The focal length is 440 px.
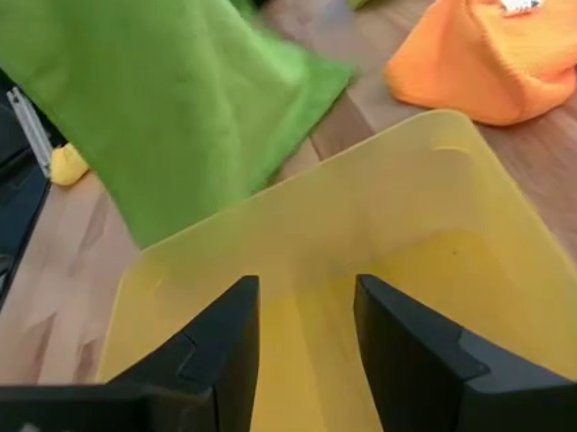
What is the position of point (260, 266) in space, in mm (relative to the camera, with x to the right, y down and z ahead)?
(-15, 27, 234)

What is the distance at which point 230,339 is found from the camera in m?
0.070

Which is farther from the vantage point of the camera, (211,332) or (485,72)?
(485,72)

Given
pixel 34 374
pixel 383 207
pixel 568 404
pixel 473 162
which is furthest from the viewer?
pixel 34 374

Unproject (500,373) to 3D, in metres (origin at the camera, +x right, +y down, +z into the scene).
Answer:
(0.030, 0.022, 0.062)

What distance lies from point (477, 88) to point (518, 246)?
0.115m

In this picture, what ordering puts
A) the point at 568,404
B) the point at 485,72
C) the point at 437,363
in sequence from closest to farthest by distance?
the point at 568,404, the point at 437,363, the point at 485,72

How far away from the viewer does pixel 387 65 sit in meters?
0.326

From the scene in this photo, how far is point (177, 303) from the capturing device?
9.27 inches

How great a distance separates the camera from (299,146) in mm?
347

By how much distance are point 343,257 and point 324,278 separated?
1.8 cm

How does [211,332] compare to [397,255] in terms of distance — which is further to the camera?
[397,255]

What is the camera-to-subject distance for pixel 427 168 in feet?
0.663

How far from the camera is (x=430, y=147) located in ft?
0.639

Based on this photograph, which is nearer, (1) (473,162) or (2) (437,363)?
(2) (437,363)

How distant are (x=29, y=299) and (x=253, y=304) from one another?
41.6 centimetres

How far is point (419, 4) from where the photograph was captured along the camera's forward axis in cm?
39.5

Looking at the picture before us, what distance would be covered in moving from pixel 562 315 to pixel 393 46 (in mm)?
270

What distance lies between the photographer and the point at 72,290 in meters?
0.382

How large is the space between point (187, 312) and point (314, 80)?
24.1cm

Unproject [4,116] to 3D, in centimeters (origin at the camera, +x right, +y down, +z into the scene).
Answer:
(-53.1, -18.6, 79.0)

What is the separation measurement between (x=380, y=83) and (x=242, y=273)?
7.89 inches

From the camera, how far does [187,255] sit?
0.727ft
